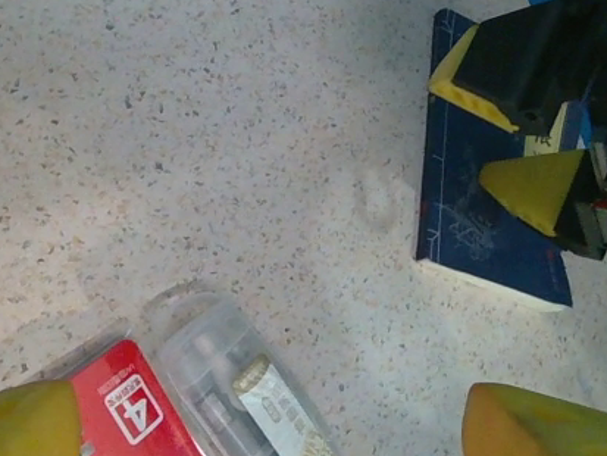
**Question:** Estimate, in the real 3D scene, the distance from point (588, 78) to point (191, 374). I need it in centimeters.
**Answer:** Approximately 22.2 cm.

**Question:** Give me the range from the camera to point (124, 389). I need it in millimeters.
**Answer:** Somewhere near 221 mm.

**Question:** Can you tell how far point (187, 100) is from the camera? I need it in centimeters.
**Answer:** It's roughly 27.0 cm from the lens.

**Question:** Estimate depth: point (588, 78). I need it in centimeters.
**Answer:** Point (588, 78) sits about 26.6 cm away.

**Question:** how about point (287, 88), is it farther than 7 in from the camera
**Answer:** Yep.

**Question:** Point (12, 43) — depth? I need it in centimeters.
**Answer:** Depth: 22.2 cm.

